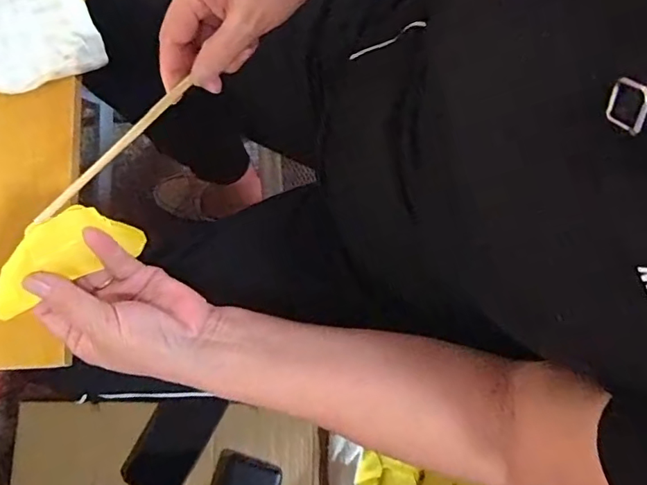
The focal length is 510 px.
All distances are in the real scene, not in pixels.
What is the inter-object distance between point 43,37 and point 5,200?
14.0 cm

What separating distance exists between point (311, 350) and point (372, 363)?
40mm

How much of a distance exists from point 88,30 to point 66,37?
0.77 inches

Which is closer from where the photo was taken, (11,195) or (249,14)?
(249,14)

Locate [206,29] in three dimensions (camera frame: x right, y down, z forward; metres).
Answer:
(-0.078, -0.142, 0.327)

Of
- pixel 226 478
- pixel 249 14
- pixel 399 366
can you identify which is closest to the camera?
pixel 249 14

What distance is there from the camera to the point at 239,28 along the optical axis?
31.0cm

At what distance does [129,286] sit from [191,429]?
399 mm

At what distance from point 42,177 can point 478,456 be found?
37.9 centimetres

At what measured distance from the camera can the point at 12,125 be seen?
15.79 inches

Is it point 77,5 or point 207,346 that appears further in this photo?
point 77,5

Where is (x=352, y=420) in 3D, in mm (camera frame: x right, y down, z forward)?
(17, 111, 323)

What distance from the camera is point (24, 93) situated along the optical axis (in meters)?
0.40

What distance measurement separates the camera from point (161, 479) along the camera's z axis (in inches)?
25.92

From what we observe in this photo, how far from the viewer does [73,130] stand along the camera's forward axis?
400 mm

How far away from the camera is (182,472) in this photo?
66.8cm

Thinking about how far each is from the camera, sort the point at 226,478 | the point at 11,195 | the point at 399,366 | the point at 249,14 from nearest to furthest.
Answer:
the point at 249,14 < the point at 399,366 < the point at 11,195 < the point at 226,478

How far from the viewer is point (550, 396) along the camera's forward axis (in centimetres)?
30.4

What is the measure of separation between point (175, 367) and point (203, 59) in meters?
0.20

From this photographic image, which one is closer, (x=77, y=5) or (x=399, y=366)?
(x=399, y=366)

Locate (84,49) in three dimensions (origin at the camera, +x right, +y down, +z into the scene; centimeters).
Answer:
(-20.4, -16.5, 41.3)

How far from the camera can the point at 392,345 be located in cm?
35.2

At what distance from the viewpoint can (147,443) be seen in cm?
66.7
